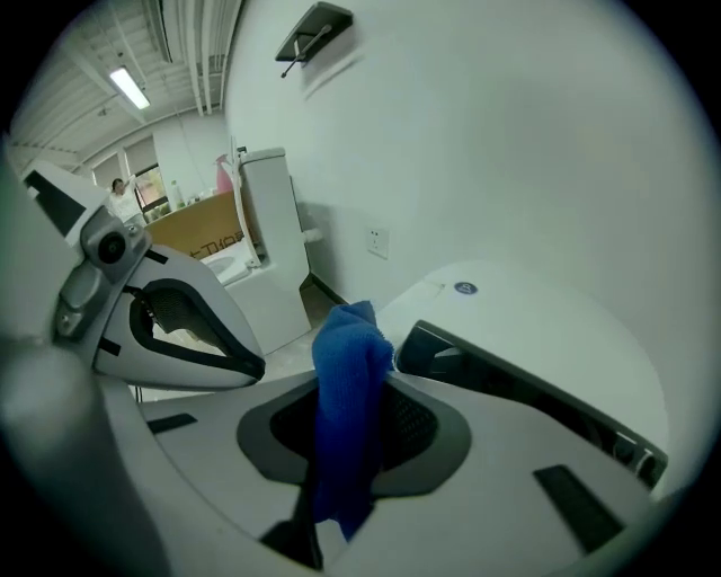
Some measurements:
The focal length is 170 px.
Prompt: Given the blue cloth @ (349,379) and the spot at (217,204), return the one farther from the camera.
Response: The spot at (217,204).

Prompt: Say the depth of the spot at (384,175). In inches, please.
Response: 13.6 in.

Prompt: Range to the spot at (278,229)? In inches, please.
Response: 18.8 in.

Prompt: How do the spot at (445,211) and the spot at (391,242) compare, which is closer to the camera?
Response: The spot at (445,211).

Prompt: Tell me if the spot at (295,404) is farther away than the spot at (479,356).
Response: No.

